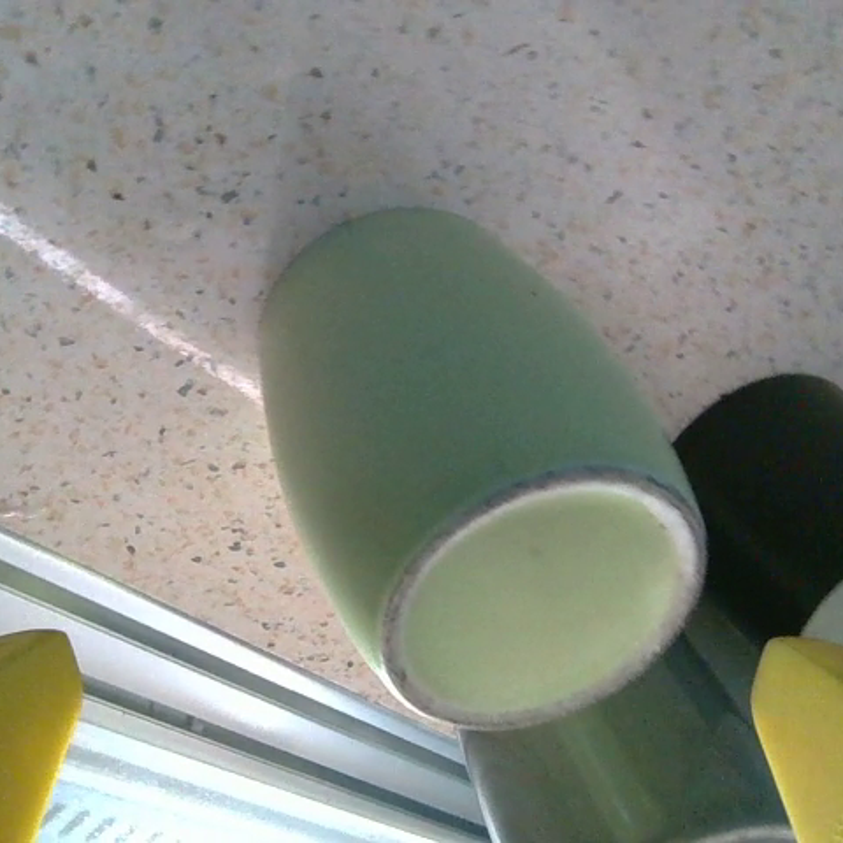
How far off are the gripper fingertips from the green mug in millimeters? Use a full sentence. Measured from the fingertips, the green mug is 26 mm away.
